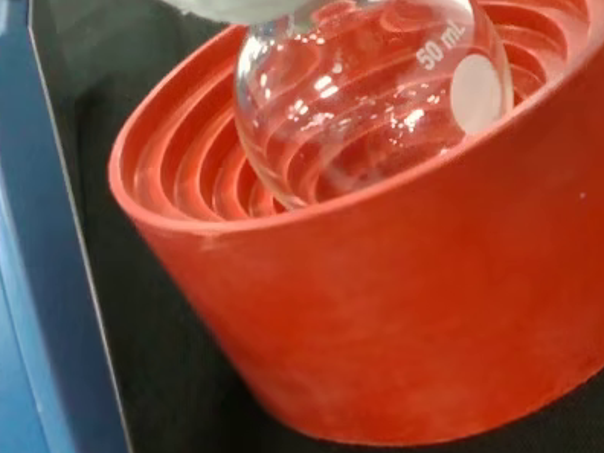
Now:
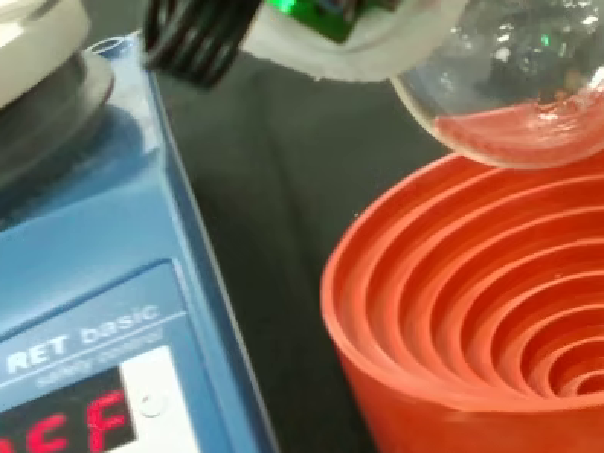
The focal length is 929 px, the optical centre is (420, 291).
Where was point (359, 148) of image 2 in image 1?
hidden
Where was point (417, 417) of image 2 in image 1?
[179, 249]
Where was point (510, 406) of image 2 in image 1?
[250, 225]
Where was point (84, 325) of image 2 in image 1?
out of view
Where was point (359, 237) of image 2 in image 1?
[168, 92]
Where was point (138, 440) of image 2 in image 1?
out of view
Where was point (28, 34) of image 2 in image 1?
out of view
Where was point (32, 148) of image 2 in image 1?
out of view
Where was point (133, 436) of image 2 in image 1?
out of view
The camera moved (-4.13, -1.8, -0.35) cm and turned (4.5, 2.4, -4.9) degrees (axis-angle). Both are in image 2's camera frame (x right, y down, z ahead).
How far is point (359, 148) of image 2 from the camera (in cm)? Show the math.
Match in image 1: hidden, so can't triangulate
Depth by eye ≈ 33.4 cm
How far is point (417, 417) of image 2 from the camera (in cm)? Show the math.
Match in image 1: (179, 249)
Lens distortion: small
Without the rotation = (179, 249) rotated by (-4.5, -2.4, 4.9) degrees = (139, 300)
Shift in x = 139 - 417 = -278 px
Pixels from centre = 139 - 420 = -281 px
Depth = (focal length · move right - pixels from centre · move ahead) / shift = (929 · (-4.13) - (-281) · (-0.35)) / (-278) = (-3836.77 - 98.35) / (-278) = -3935.12 / (-278) = 14.2 cm
